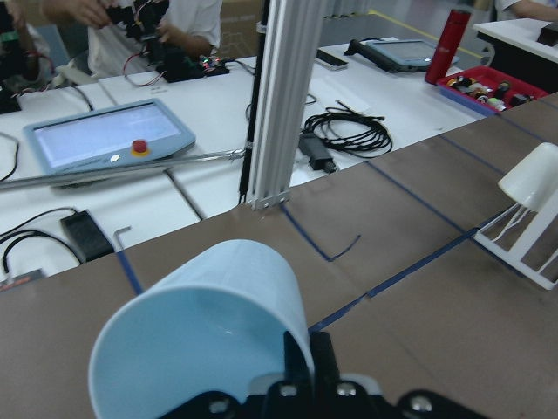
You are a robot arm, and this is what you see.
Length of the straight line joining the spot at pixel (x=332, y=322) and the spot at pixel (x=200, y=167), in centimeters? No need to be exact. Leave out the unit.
50
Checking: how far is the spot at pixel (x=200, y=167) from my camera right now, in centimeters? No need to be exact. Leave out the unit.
89
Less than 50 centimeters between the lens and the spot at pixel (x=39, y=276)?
No.
